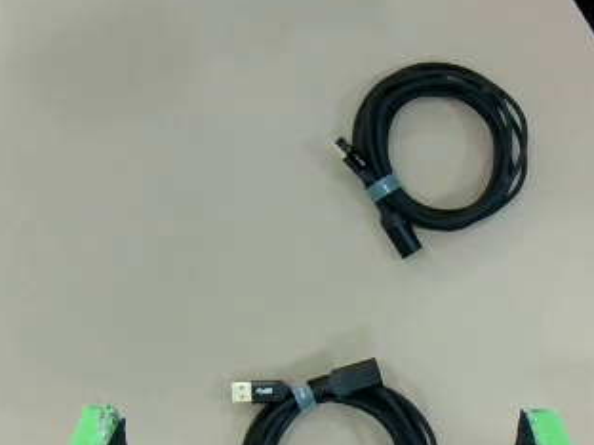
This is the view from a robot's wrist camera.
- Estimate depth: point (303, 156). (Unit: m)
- 0.467 metres
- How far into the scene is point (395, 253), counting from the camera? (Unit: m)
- 0.465 metres
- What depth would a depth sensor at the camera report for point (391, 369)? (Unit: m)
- 0.452 metres
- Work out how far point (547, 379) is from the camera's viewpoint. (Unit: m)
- 0.466 metres
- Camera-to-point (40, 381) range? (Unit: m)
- 0.416 metres
